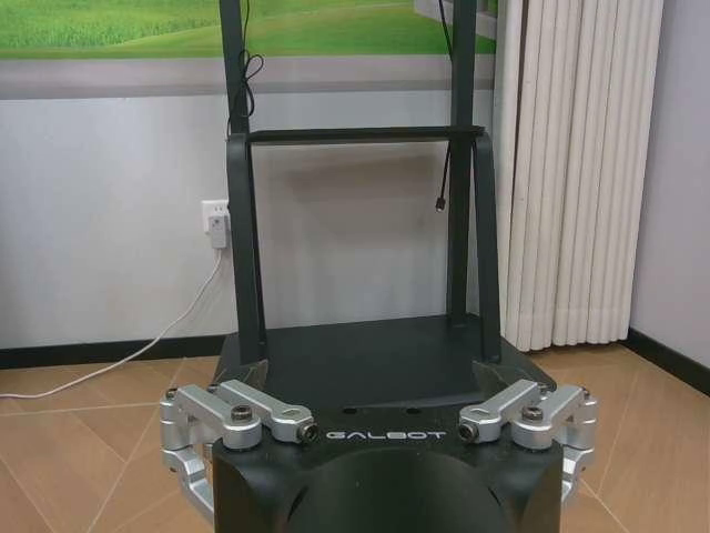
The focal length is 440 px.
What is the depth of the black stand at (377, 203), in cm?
91.0
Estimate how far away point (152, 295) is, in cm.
115.4
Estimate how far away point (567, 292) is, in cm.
111.6
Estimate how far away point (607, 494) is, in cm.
69.9
